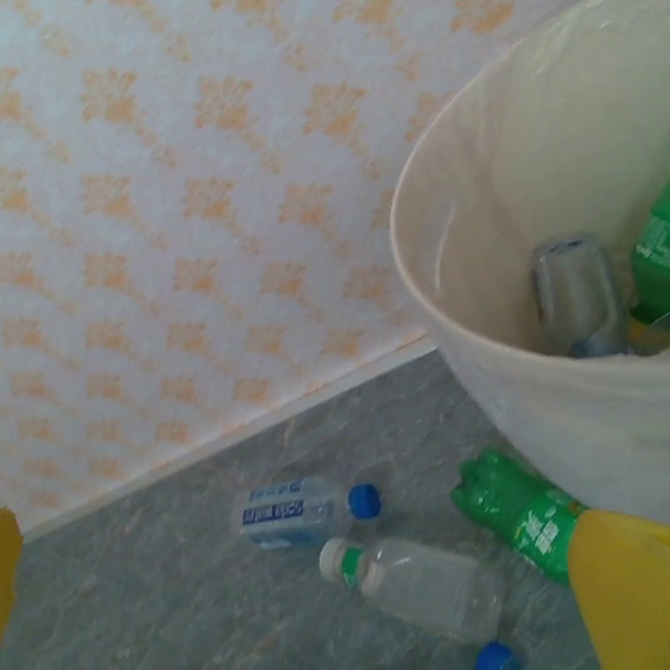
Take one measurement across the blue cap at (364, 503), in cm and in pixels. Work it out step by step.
True size ≈ 3.3 cm
Edge pixels: (364, 483), (364, 518)
Apparent size = 518 - 483 = 35 px
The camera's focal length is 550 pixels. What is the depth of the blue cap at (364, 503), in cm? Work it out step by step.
Distance from the camera = focal length * true size / apparent size = 550 * 3.3 / 35 = 51.9 cm
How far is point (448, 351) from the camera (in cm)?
26.4
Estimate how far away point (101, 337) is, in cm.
64.2
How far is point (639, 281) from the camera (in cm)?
37.0
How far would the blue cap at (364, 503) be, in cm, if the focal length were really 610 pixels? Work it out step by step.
Distance from the camera = focal length * true size / apparent size = 610 * 3.3 / 35 = 57.5 cm
